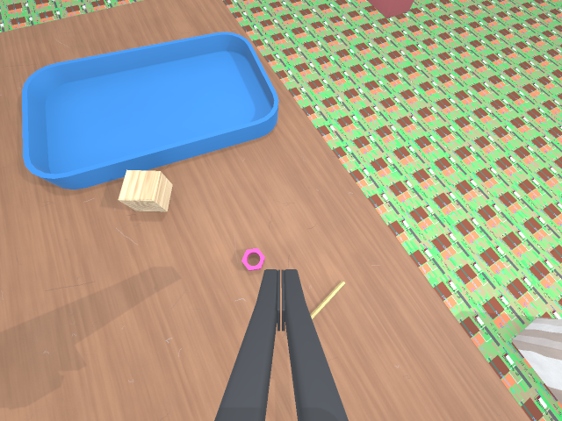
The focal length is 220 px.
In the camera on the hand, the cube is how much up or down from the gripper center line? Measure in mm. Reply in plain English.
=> 32 millimetres up in the tool frame.
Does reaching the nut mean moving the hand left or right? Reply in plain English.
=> The answer is left.
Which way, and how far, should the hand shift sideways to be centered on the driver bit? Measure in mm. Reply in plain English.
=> Looks like 43 millimetres right.
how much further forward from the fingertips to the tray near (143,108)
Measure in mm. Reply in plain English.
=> 187 millimetres from the fingertips.
